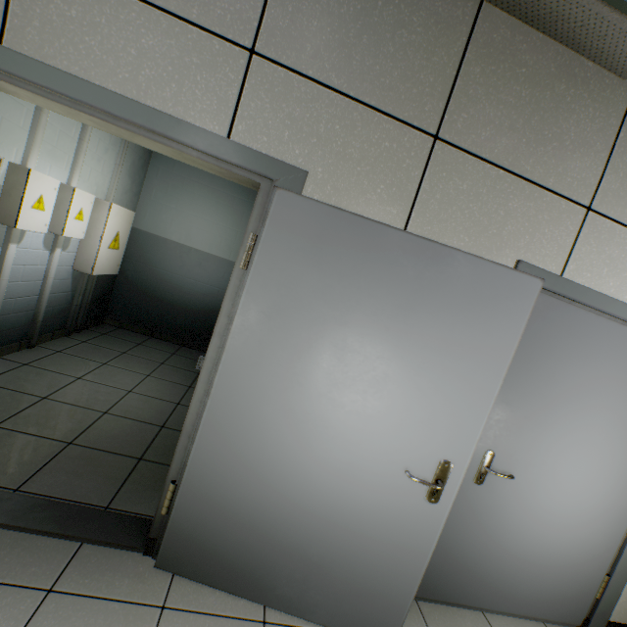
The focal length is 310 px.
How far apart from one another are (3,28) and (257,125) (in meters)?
1.09

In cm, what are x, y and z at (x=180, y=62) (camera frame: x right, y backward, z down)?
(-60, -142, -114)

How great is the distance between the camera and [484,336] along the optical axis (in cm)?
148

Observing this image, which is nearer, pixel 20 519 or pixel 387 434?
pixel 387 434

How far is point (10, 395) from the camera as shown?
2.59 m

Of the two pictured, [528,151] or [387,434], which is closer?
[387,434]

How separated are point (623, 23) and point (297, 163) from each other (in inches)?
64.3

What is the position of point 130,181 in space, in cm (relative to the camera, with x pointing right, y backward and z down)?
(-259, -445, -187)

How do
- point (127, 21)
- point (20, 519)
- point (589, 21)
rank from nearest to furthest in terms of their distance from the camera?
point (127, 21), point (589, 21), point (20, 519)

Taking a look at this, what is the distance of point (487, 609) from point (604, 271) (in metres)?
2.29

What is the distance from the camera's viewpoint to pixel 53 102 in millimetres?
1386

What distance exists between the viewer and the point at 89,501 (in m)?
1.90

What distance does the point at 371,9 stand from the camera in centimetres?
150

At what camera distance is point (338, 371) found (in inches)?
59.7

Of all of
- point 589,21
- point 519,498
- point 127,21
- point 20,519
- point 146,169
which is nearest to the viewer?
point 127,21

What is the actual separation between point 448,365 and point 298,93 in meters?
1.49

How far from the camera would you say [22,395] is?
8.67 ft

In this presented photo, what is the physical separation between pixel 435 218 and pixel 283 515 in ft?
5.68

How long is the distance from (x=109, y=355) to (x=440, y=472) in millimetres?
4025

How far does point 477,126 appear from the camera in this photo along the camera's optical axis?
165cm

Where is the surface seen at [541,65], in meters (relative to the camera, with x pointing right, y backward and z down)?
(1.20, -1.65, -1.30)

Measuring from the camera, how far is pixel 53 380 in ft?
9.86

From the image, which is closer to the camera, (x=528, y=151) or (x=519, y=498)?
(x=528, y=151)
